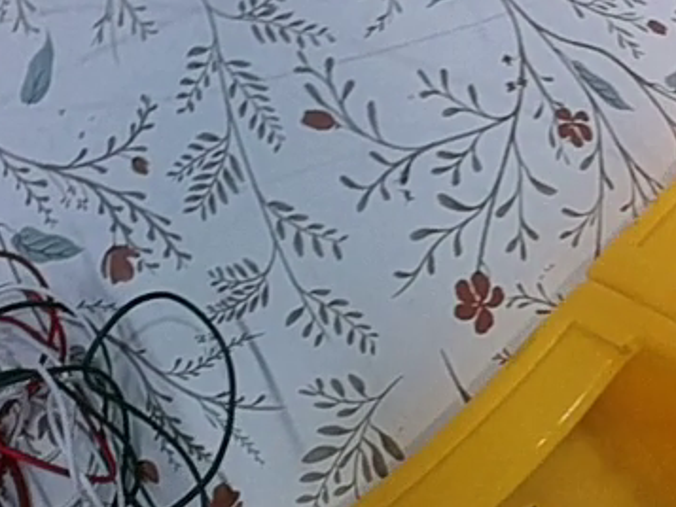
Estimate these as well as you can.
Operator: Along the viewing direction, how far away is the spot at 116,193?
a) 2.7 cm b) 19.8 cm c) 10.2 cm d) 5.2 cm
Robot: b)
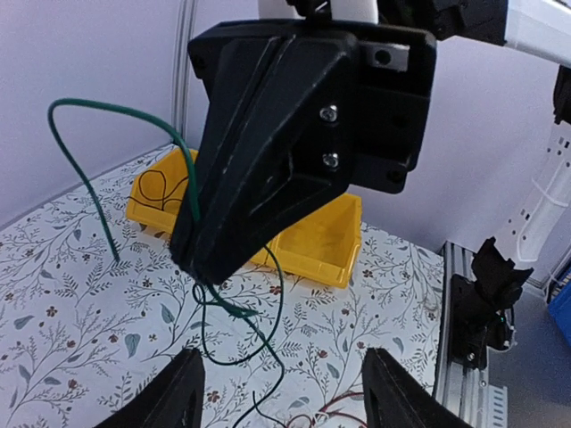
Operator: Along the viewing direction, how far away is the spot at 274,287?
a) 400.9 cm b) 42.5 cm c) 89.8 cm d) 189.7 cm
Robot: b)
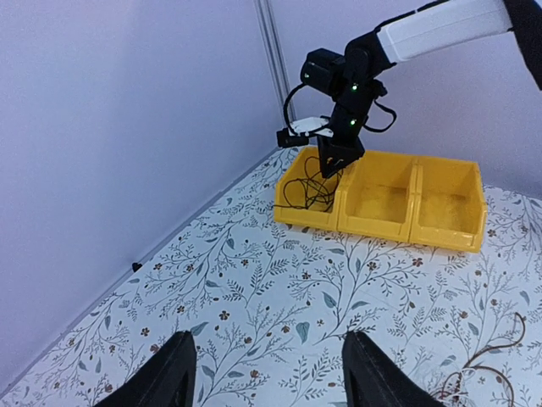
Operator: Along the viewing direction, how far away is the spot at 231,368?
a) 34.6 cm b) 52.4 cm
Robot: a)
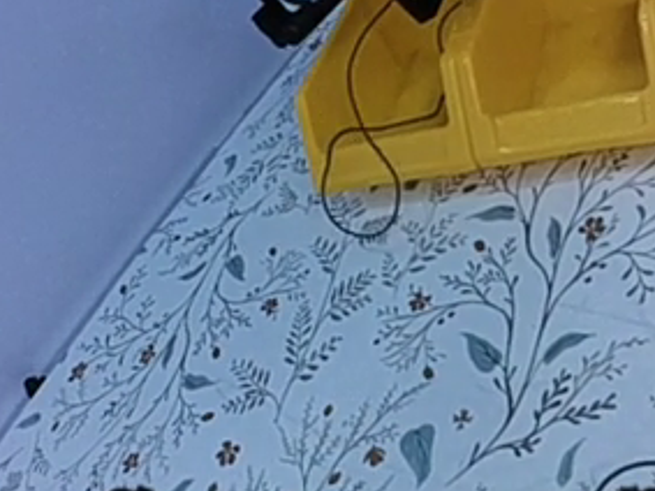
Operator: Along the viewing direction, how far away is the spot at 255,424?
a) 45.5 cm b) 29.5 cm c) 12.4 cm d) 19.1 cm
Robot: a)
